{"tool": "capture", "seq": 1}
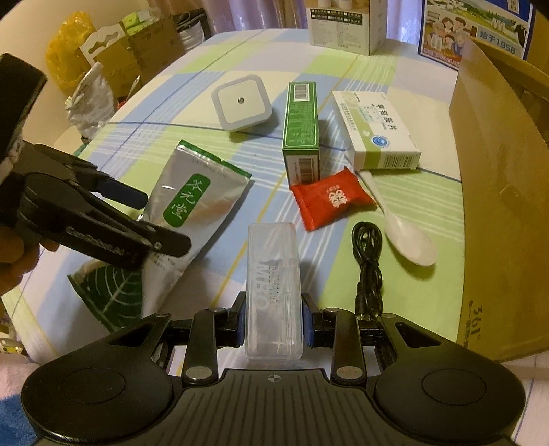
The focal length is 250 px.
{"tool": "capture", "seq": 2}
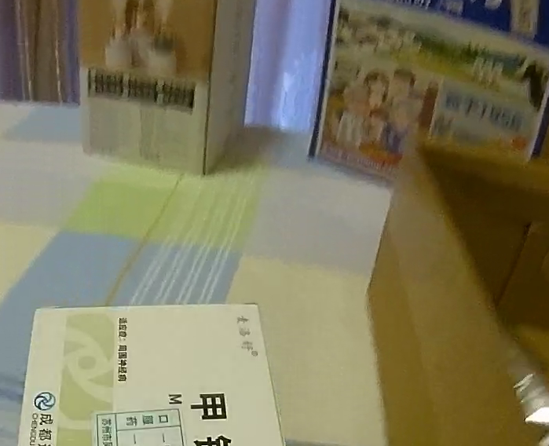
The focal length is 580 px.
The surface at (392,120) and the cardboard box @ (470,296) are 381 mm apart.
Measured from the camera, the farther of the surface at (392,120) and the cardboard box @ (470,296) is the surface at (392,120).
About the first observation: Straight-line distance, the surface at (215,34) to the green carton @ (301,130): 1626 mm.
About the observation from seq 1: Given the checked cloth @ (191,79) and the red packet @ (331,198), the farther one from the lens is the checked cloth.
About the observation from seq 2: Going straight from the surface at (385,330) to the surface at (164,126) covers 295 mm.
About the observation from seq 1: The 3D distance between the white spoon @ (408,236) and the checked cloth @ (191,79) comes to 477 mm.
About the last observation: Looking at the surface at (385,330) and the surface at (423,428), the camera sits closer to the surface at (423,428).
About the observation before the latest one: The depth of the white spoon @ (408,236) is 191 mm.
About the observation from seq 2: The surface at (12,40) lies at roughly 1416 mm from the camera.
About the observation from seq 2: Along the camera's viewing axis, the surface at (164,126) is 544 mm out.
